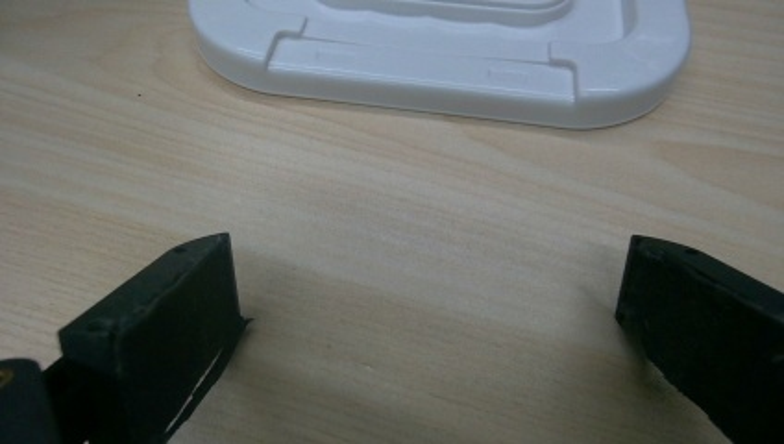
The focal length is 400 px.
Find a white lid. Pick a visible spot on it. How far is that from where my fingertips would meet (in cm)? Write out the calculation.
Where the fingertips would meet: at (423, 245), depth ≈ 11.2 cm
White lid: at (444, 56), depth ≈ 12.5 cm
Forward = object depth − fingertip depth = 12.5 − 11.2 = 1.3 cm
Right of the fingertips ≈ 0.8 cm
Down from the fingertips ≈ -5.8 cm
Distance = √(forward² + right² + down²) = √(1.3² + 0.8² + (-5.8)²) = 6.0 cm
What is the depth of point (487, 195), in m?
0.115
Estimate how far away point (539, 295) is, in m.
0.101
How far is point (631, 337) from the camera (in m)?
0.097
